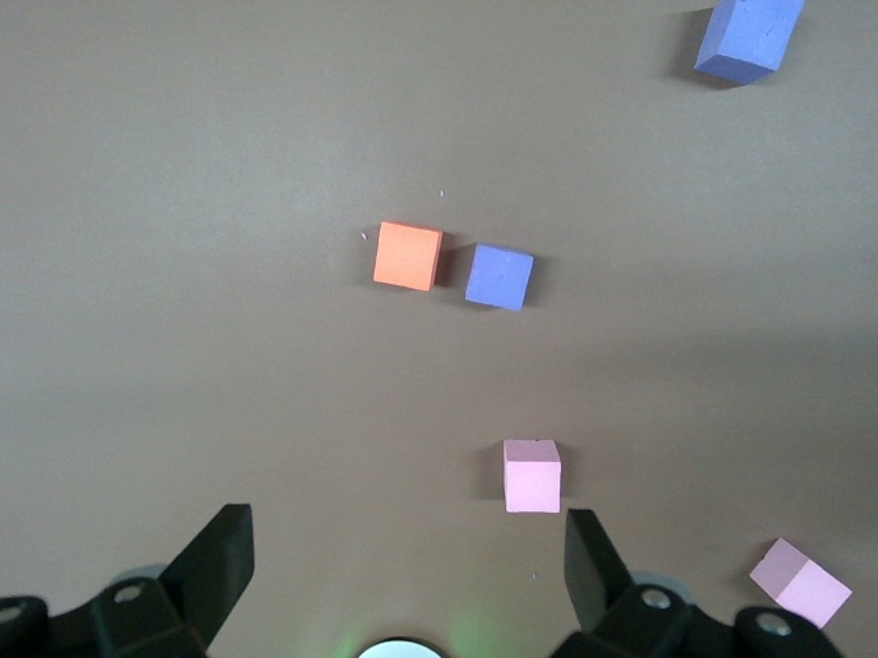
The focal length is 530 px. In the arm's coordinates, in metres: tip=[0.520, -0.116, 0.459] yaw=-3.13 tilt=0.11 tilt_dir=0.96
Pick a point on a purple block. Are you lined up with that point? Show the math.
Purple block: pixel (498, 277)
Going straight down, the gripper lands at: (459, 318)
Offset right in the picture ≈ 0.044 m
Offset up in the picture ≈ 0.051 m
Picture right, in the arm's axes = (cos(yaw), sin(yaw)) = (cos(-3.13), sin(-3.13)) = (-1.000, -0.012)
Picture up, in the arm's axes = (-sin(yaw), cos(yaw)) = (0.012, -1.000)
Move = offset right × picture right + offset up × picture up = 0.044 × (-1.000, -0.012) + 0.051 × (0.012, -1.000) = (-0.043, -0.052) m
New position = tip + move = (0.520, -0.116) + (-0.043, -0.052) = (0.477, -0.168) m
Distance to move = √((-0.043)² + (-0.052)²) = 0.067 m
Lined up (within 0.02 m)? 0.067 ≥ 0.02, so no
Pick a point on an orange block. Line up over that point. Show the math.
Orange block: pixel (408, 257)
Going straight down, the gripper lands at: (459, 318)
Offset right in the picture ≈ -0.050 m
Offset up in the picture ≈ 0.075 m
Picture right, in the arm's axes = (cos(yaw), sin(yaw)) = (cos(-3.13), sin(-3.13)) = (-1.000, -0.012)
Picture up, in the arm's axes = (-sin(yaw), cos(yaw)) = (0.012, -1.000)
Move = offset right × picture right + offset up × picture up = -0.050 × (-1.000, -0.012) + 0.075 × (0.012, -1.000) = (0.051, -0.074) m
New position = tip + move = (0.520, -0.116) + (0.051, -0.074) = (0.571, -0.190) m
Distance to move = √(0.051² + (-0.074)²) = 0.090 m
Lined up to begin with (within 0.02 m)? 0.090 ≥ 0.02, so no
